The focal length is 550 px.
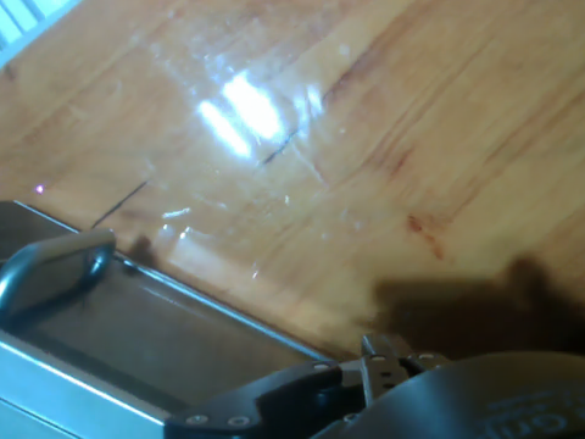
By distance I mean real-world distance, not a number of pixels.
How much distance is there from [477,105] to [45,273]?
391 mm

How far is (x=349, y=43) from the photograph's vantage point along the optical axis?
0.509 m

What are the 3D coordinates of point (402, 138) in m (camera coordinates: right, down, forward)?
(0.103, -0.075, 0.514)

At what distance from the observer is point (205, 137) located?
0.515m

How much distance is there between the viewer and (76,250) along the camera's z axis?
364 mm

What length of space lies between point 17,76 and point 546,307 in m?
0.540

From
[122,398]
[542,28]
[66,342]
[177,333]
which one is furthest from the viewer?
[542,28]

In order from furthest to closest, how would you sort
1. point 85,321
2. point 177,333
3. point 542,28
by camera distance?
1. point 542,28
2. point 177,333
3. point 85,321

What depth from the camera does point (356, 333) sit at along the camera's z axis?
20.78 inches

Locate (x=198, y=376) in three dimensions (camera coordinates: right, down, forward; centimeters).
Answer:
(-5.8, 9.5, 33.6)

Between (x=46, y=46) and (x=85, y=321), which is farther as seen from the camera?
(x=46, y=46)

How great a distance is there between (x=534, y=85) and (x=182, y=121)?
326 mm

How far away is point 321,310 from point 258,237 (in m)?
0.092

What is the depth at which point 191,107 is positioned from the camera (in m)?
0.514

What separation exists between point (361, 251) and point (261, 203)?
10.5 centimetres

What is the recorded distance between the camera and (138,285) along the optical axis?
461 mm

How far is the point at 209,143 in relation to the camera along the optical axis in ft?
1.692

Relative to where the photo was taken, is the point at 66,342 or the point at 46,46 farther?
the point at 46,46

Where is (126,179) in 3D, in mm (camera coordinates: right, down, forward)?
(-157, -37, 519)

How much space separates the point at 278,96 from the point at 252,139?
0.046 metres

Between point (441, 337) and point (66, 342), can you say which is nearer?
point (66, 342)

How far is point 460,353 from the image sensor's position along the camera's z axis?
528 millimetres

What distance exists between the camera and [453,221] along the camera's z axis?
0.518 metres
